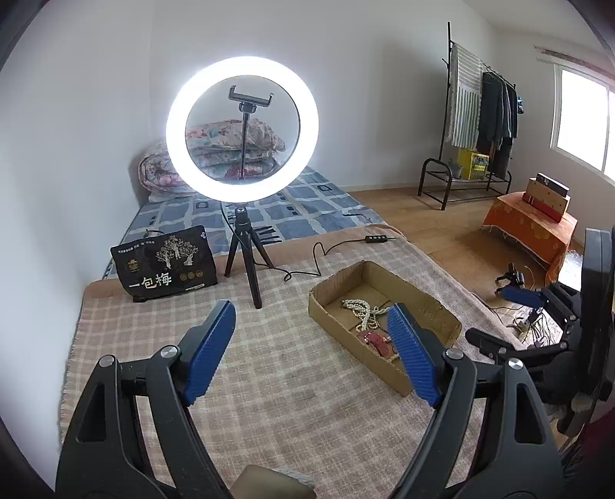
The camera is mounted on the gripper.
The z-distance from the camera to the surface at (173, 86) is 106.3 cm.
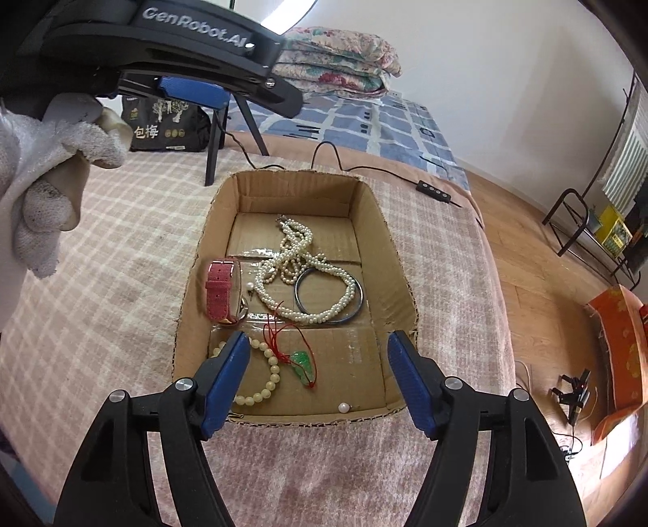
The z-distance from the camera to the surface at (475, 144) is 120.5 cm.
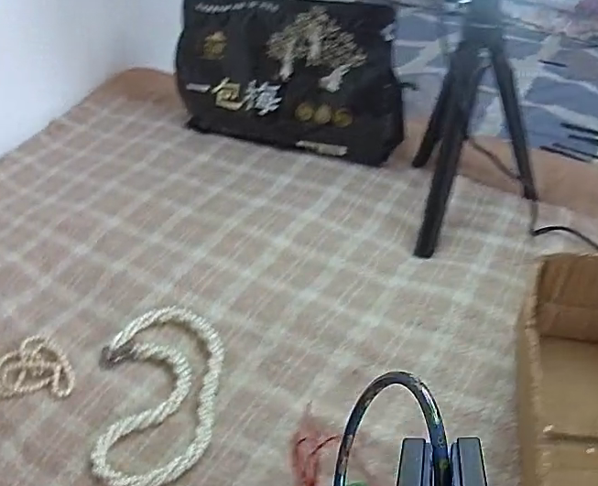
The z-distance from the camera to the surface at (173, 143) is 56.2 cm.
